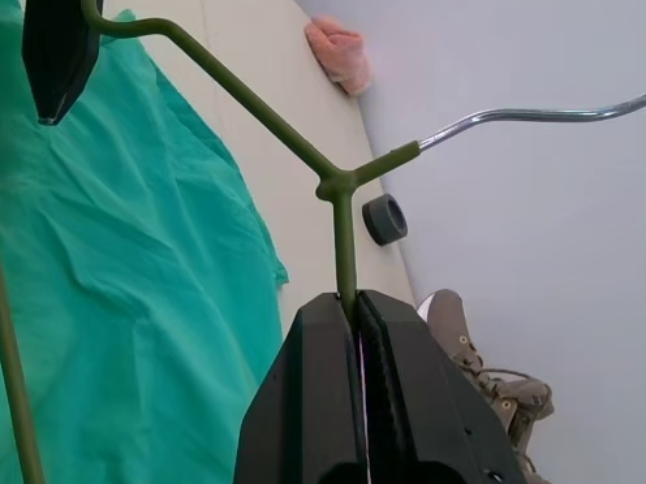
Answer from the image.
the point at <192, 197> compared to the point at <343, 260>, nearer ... the point at <343, 260>
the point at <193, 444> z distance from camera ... 23.3 cm
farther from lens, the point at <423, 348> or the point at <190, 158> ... the point at <190, 158>
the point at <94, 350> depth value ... 23.4 cm
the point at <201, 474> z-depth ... 22.8 cm
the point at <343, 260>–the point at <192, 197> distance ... 27.7 cm
